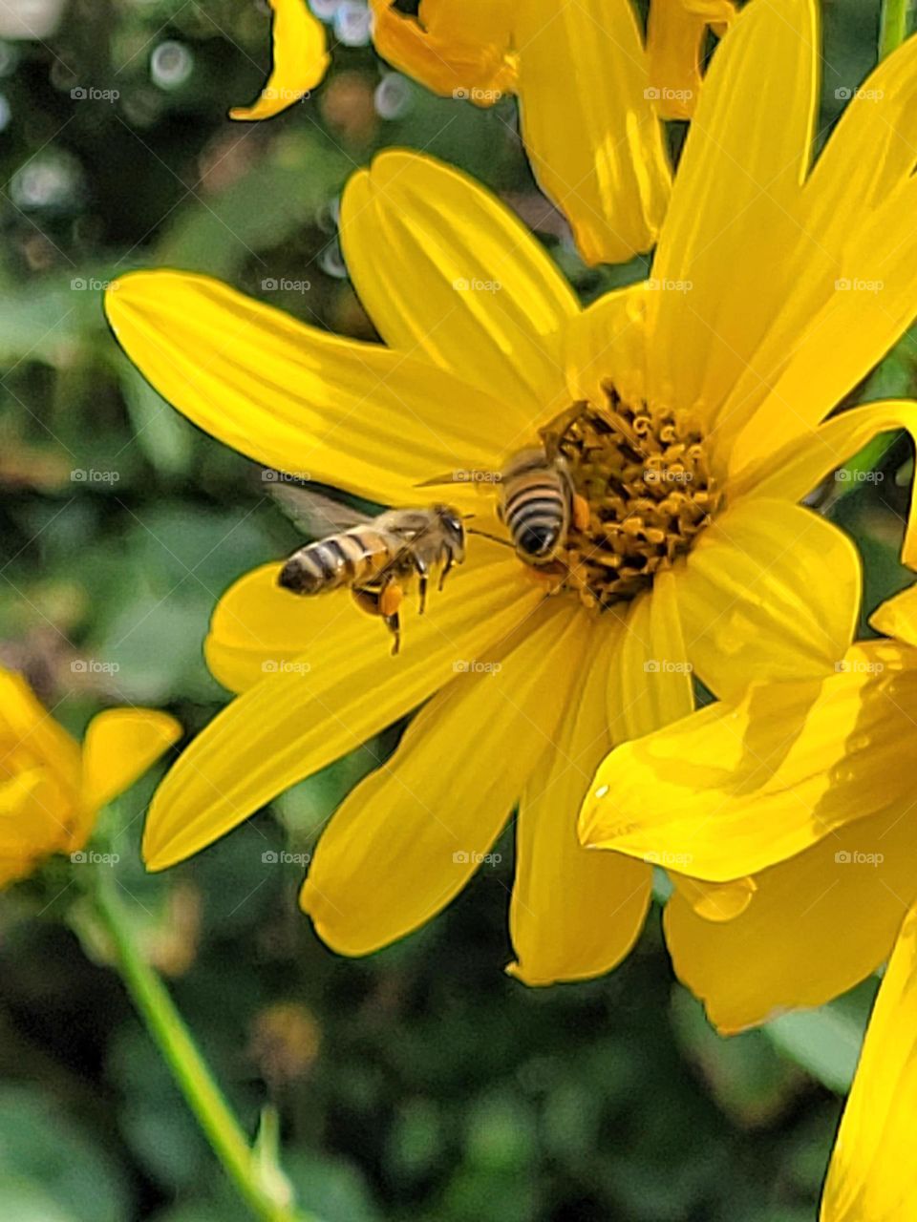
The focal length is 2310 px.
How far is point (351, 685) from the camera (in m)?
0.148
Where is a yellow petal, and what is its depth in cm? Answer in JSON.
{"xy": [300, 389], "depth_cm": 15.0}
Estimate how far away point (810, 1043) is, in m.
0.153
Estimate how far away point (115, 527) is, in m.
0.177
